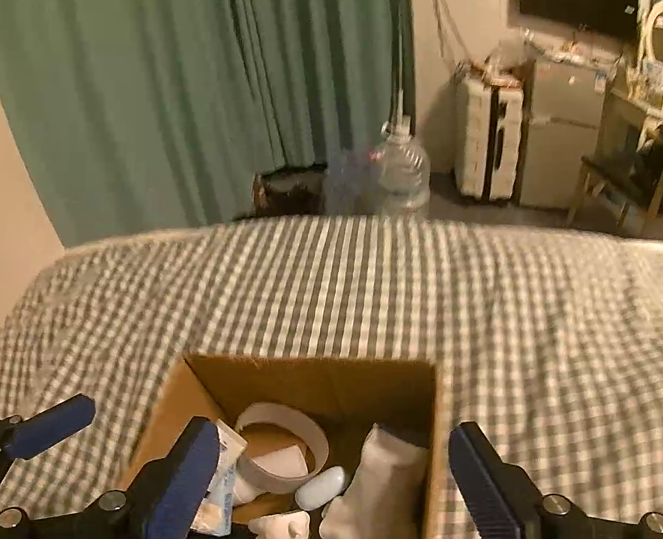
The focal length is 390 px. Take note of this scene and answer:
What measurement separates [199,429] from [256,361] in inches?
7.99

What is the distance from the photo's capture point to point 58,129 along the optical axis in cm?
78.7

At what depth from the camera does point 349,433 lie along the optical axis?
33.3 cm

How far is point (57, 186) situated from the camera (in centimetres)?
79.6

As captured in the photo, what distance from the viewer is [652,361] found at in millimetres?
285

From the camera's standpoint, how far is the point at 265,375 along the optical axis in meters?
0.31

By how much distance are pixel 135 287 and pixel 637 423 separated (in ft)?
2.05

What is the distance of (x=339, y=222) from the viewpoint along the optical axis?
1.914 ft

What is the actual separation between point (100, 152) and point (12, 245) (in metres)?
0.46

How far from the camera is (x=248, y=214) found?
198.4 cm

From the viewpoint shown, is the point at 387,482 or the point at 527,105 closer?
the point at 387,482

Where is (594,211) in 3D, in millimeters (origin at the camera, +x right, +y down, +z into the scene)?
(1452, -376, 1786)

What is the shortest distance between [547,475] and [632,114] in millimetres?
2032

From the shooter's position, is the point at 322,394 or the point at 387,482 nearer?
the point at 387,482

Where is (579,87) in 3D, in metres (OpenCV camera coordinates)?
(1.161, -0.916, 1.421)

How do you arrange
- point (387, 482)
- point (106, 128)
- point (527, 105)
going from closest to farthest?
1. point (387, 482)
2. point (106, 128)
3. point (527, 105)

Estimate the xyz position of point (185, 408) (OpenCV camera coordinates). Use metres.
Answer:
(-0.130, 0.119, 0.308)

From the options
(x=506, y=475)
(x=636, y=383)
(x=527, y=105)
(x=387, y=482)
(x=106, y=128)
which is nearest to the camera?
(x=506, y=475)

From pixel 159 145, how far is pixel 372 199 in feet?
3.06

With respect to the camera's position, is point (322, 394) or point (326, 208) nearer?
point (322, 394)

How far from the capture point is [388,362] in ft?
0.90

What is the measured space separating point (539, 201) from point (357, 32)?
1325 mm

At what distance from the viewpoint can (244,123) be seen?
6.573 ft
